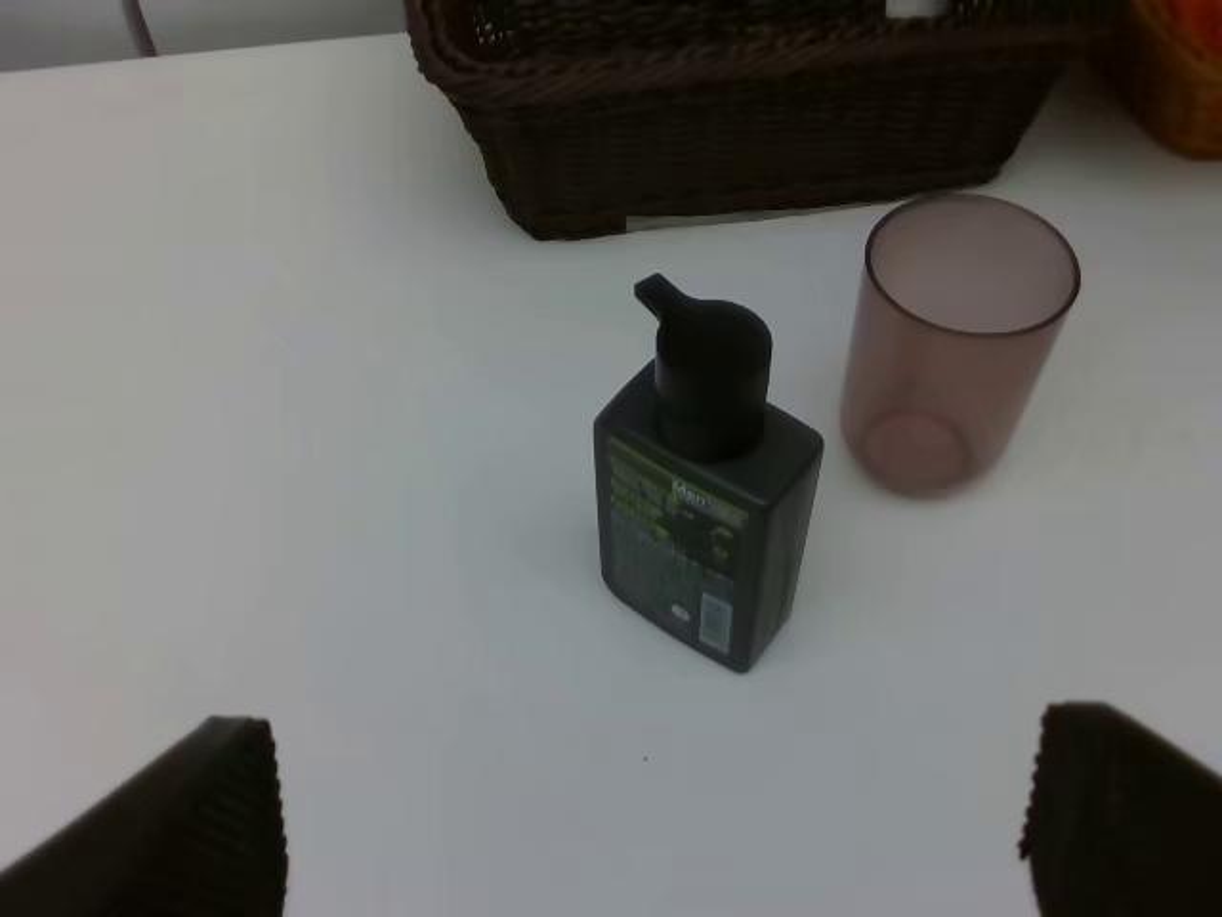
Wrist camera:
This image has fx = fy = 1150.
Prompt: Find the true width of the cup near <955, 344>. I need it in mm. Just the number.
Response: 65

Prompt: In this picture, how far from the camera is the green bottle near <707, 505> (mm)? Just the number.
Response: 330

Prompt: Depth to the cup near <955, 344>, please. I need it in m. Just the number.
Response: 0.362

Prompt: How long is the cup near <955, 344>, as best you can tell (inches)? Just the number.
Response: 4.4

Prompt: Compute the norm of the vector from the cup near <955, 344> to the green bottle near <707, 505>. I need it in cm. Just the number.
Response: 9.9

